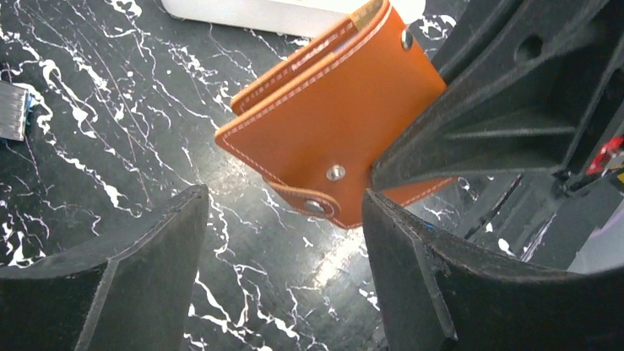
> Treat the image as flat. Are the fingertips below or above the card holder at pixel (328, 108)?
The fingertips appear below the card holder at pixel (328, 108) in the image.
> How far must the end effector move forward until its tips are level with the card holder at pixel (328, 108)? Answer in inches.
I'd say 0.6 inches.
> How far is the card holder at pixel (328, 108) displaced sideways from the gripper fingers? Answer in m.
Something like 0.017 meters to the right.
